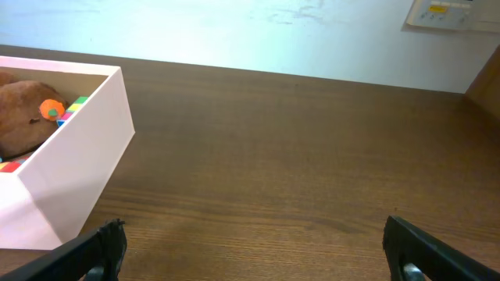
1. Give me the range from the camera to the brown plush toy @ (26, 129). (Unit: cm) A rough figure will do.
The depth is 28 cm.
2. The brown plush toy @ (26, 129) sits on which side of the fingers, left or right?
Going by the photo, left.
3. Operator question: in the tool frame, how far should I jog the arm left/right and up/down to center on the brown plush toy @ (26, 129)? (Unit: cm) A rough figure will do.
Go 25 cm left and 3 cm down.
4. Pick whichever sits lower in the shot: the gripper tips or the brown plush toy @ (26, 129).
In the shot, the gripper tips appear lower than the brown plush toy @ (26, 129).
